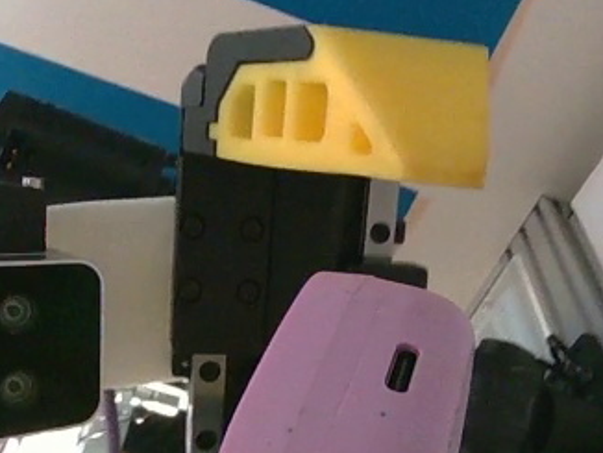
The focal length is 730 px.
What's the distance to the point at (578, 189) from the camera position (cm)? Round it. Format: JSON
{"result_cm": 78}
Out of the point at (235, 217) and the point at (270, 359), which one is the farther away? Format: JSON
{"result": "point at (235, 217)"}
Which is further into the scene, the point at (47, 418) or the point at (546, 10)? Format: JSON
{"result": "point at (546, 10)"}
